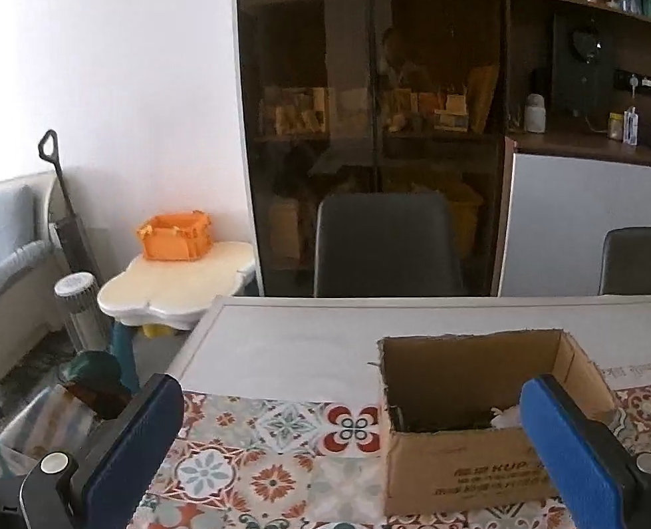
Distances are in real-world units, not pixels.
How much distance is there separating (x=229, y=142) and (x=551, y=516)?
1.661m

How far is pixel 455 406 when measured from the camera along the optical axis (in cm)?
48.3

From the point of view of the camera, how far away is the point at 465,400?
1.572 ft

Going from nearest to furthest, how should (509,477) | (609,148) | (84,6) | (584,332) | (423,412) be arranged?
1. (509,477)
2. (423,412)
3. (584,332)
4. (609,148)
5. (84,6)

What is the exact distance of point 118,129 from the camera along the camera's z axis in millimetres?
1676

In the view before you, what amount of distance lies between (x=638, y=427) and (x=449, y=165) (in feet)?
3.493

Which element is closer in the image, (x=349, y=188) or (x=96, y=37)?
(x=349, y=188)

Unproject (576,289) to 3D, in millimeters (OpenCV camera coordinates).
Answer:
(843, 85, 1193)

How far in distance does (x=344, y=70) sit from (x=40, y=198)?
1.660 m

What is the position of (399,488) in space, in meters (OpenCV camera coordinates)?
(0.070, 0.221, 0.356)

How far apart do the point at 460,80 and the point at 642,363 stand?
97.8cm

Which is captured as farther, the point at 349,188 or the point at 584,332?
the point at 349,188

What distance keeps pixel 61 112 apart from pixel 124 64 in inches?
18.46

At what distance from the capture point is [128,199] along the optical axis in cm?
181.2

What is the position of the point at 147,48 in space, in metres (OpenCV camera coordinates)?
(-0.802, -0.945, 1.510)

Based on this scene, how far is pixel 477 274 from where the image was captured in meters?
1.441

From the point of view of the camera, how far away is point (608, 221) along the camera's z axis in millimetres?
1082

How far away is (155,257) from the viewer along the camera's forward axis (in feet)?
5.407

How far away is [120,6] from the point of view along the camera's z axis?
142.9 centimetres

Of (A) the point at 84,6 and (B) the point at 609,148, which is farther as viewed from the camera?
(A) the point at 84,6

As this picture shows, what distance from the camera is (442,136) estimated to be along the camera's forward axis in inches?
48.54

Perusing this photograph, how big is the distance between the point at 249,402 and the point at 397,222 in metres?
0.676

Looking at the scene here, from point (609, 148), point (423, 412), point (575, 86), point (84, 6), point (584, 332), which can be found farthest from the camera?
point (84, 6)
